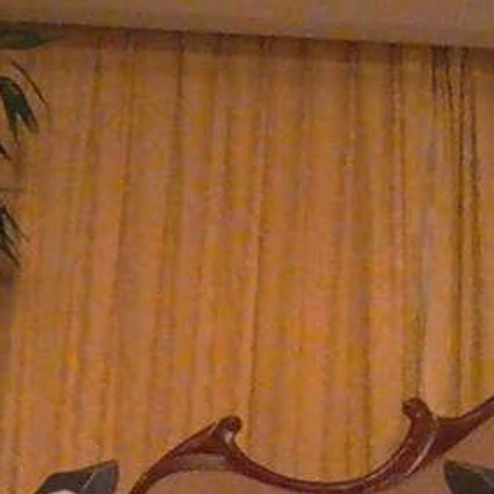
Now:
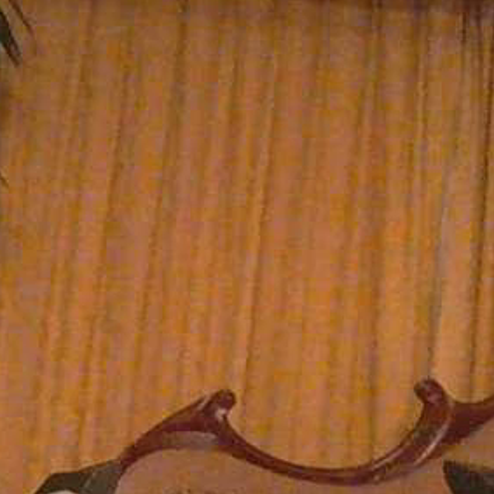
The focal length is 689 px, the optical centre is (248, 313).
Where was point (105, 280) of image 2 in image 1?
[118, 319]
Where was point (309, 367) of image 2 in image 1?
[308, 391]
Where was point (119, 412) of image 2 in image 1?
[135, 441]
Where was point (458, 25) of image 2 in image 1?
[428, 74]
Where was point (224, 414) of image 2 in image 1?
[231, 437]
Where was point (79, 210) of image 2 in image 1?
[92, 257]
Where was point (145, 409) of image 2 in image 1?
[159, 436]
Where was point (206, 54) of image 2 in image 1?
[202, 112]
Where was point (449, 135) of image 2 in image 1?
[425, 174]
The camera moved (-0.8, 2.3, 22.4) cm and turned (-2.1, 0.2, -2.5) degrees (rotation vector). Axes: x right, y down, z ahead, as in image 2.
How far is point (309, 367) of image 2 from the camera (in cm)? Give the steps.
Match in image 1: (308, 391)
Lens distortion: small
With the camera's turn undone = (308, 391) rotated by (2.1, -0.2, 2.5) degrees = (302, 368)
Parallax in x = 302 − 309 = -7 px, too small to triangulate
Estimated depth ≈ 239.2 cm
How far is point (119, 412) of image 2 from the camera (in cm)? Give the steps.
Match in image 1: (135, 441)
Lens distortion: small
With the camera's turn undone = (135, 441) rotated by (2.1, -0.2, 2.5) degrees = (128, 410)
Parallax in x = 128 − 119 = 9 px, too small to triangulate
Estimated depth ≈ 237.6 cm
